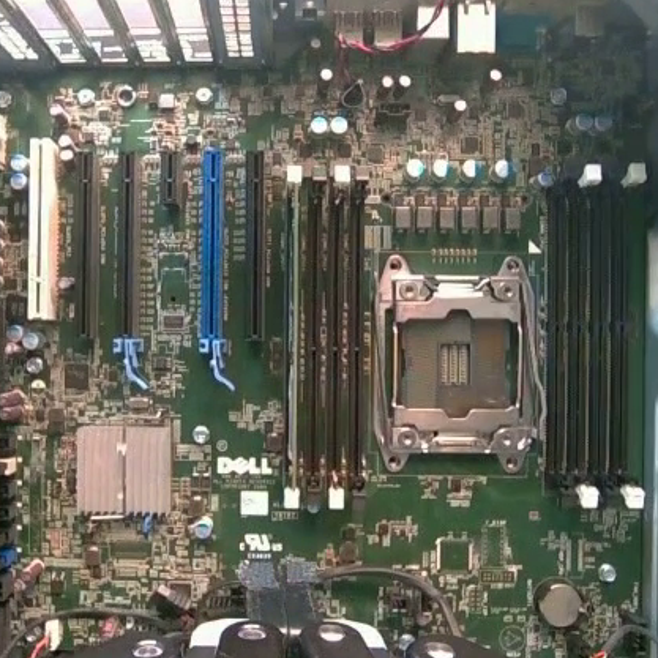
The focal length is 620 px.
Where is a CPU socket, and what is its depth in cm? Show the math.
Pixel: (452, 333)
Opposite edges: (452, 451), (455, 276)
Apparent size = sqrt((455 - 452)**2 + (451 - 276)**2) = 175 px
Physical size ~ 8.4 cm
Depth = focal length * physical size / apparent size = 620 * 8.4 / 175 = 29.8 cm
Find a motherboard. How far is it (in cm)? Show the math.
Pixel: (280, 286)
Opposite edges: (4, 346), (640, 349)
Apparent size = sqrt((640 - 4)**2 + (349 - 346)**2) = 636 px
Physical size ~ 30.7 cm
Depth = focal length * physical size / apparent size = 620 * 30.7 / 636 = 29.9 cm
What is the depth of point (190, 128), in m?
0.308
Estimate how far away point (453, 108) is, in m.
0.299
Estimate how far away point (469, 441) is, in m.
0.296
